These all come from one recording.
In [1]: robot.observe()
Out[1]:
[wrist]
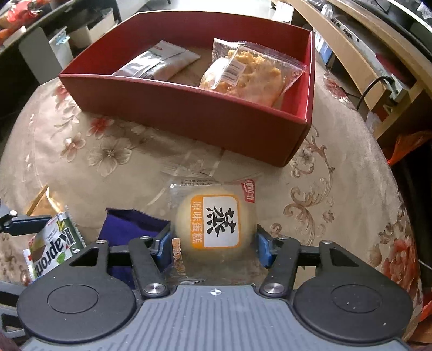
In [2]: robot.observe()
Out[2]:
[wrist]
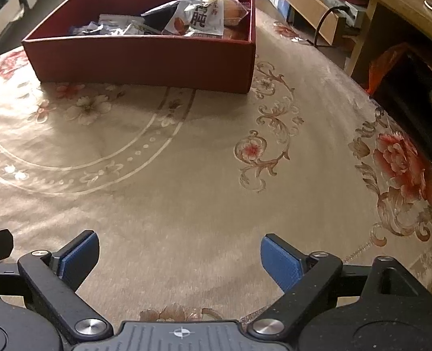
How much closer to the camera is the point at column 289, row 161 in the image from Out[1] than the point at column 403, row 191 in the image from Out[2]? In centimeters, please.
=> 9.3
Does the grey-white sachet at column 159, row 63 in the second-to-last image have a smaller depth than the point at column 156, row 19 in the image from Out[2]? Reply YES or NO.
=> YES
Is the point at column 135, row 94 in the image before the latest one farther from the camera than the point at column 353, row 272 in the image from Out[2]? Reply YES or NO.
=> YES
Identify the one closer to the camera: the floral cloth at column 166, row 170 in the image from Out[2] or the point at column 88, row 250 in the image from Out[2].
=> point at column 88, row 250 in the image from Out[2]
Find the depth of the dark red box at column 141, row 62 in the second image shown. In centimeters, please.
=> 30.2
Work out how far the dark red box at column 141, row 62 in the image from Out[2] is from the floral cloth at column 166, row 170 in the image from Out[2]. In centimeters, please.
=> 12.8
